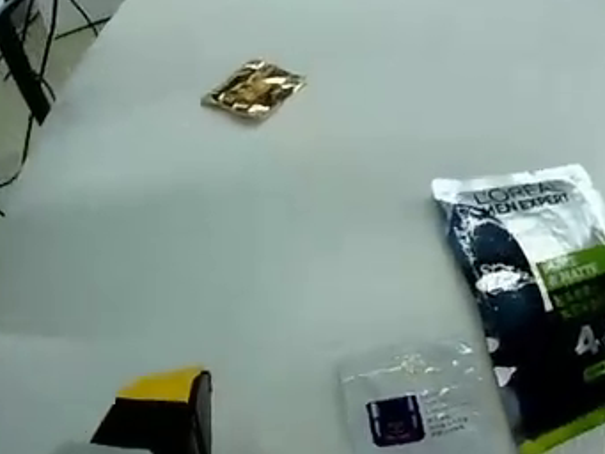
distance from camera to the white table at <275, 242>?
20.6 centimetres or so.

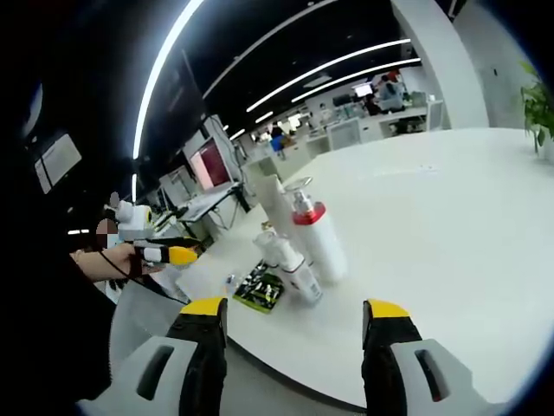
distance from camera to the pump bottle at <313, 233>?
22.8 centimetres or so.

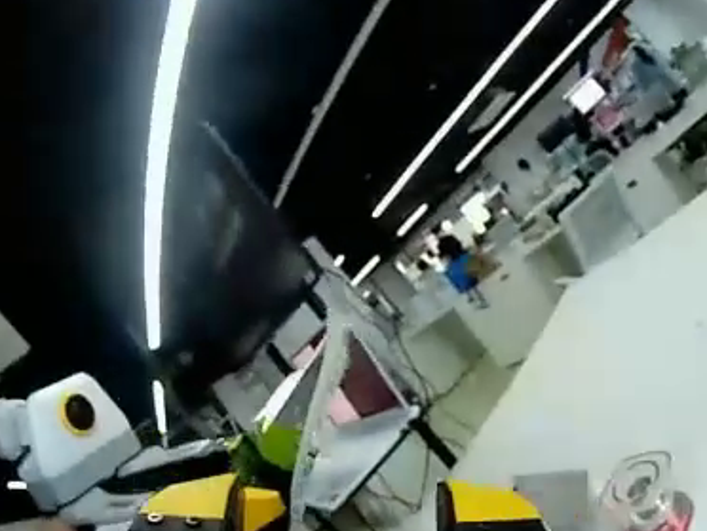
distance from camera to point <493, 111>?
513.1 centimetres or so.

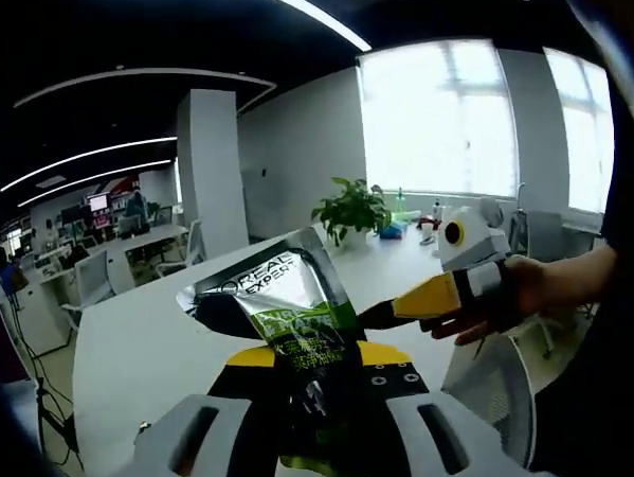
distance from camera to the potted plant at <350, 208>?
102.4 centimetres or so.

